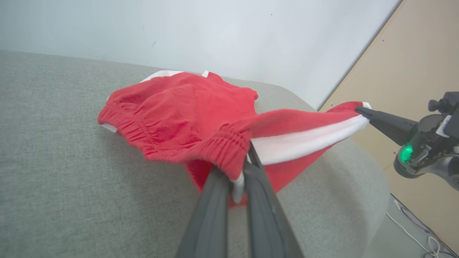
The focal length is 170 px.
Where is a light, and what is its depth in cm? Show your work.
Position in the image: (405, 152)
Edges: (402, 162), (408, 145)
Size in pixels = sqrt((408 - 402)**2 + (162 - 145)**2) = 18 px
Actual size ~ 2.5 cm
Distance = focal length * actual size / size in pixels = 170 * 2.5 / 18 = 23.6 cm
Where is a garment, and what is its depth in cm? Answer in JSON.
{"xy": [166, 104], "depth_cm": 19.9}
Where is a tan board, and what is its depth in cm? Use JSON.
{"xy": [402, 75], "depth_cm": 100.8}
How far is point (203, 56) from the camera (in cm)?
60.9
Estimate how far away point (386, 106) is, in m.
1.088
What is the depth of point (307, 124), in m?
0.175
